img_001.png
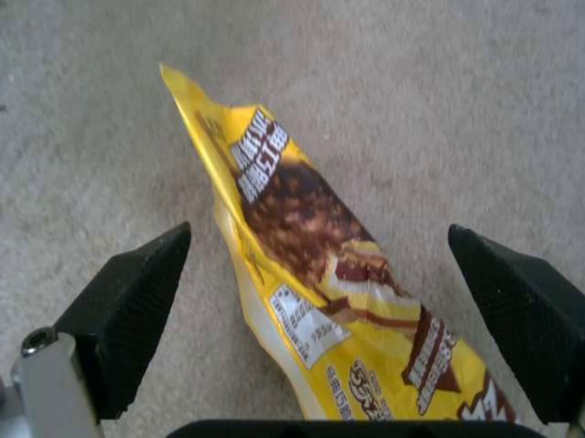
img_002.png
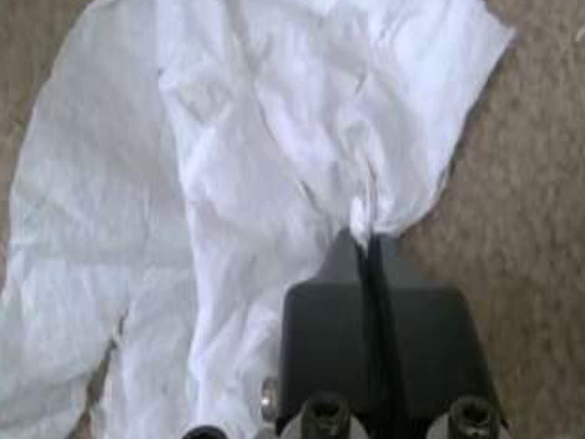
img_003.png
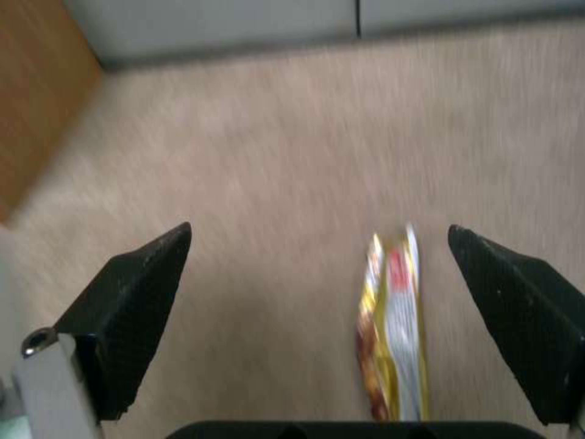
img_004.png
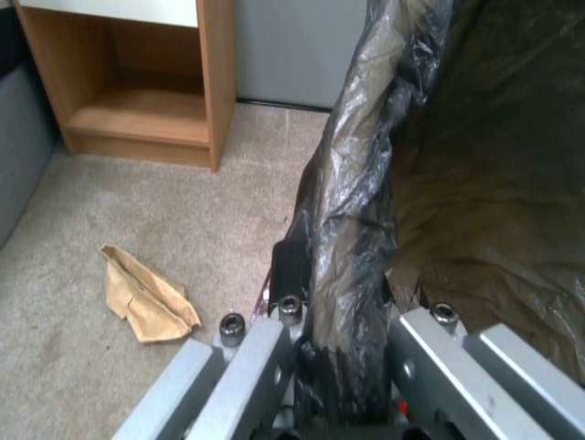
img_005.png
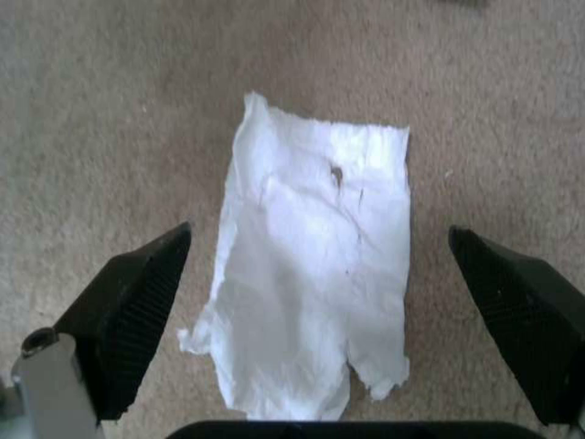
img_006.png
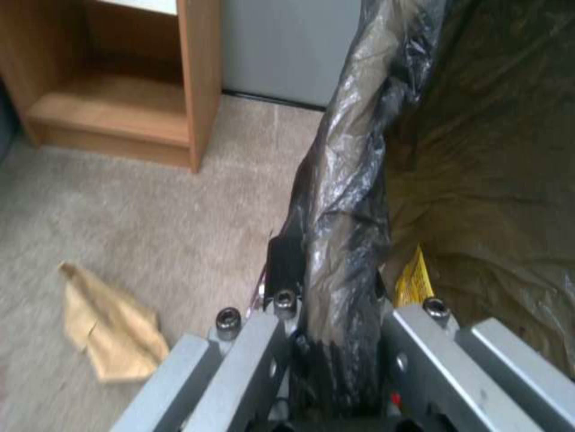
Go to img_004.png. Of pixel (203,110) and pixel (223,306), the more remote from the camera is pixel (203,110).
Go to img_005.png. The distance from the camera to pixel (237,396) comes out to 0.129 meters.
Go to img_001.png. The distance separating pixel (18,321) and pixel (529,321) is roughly 0.198 meters.
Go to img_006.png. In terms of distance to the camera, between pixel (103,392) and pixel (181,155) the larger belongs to pixel (181,155).
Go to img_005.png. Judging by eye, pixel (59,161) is 0.202 meters from the camera.
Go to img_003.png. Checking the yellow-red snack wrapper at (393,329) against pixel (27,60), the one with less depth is the yellow-red snack wrapper at (393,329).
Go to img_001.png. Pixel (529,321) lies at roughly 0.081 meters from the camera.
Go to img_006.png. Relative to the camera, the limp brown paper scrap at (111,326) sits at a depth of 0.479 meters.
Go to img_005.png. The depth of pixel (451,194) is 0.156 meters.
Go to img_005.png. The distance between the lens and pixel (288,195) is 0.154 meters.
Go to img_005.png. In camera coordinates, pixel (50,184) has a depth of 0.200 meters.
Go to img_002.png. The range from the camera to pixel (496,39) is 0.133 meters.
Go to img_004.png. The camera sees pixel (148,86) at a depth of 0.925 meters.
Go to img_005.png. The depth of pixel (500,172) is 0.155 meters.
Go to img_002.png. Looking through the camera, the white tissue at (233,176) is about 0.134 meters away.
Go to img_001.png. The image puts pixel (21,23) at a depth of 0.177 meters.
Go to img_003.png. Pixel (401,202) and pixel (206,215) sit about 0.285 meters from each other.
